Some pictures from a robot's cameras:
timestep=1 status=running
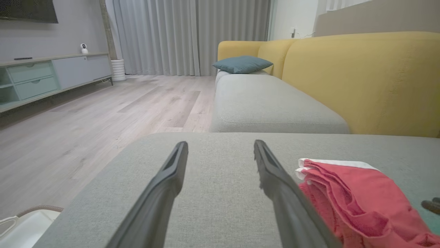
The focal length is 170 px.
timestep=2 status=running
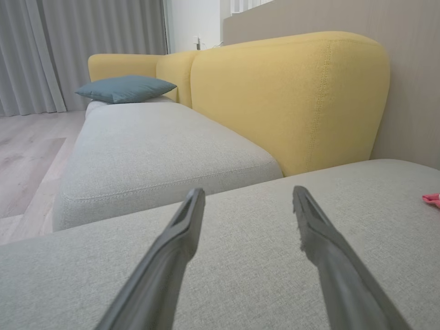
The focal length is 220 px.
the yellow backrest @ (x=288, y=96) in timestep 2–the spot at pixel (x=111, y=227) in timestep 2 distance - 1.8 feet
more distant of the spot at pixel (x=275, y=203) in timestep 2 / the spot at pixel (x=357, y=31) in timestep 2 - The spot at pixel (x=357, y=31) in timestep 2
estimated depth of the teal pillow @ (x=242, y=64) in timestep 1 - 5.5 feet
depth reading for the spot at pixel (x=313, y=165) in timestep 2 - 2.0 feet
